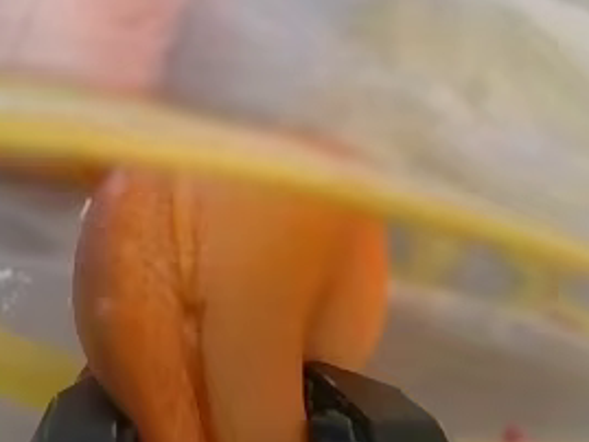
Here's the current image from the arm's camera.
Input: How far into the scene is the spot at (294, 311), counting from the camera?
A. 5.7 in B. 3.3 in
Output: B
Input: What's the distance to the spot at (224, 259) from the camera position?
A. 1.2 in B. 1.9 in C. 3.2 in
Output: C
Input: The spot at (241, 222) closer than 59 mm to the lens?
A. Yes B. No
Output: B
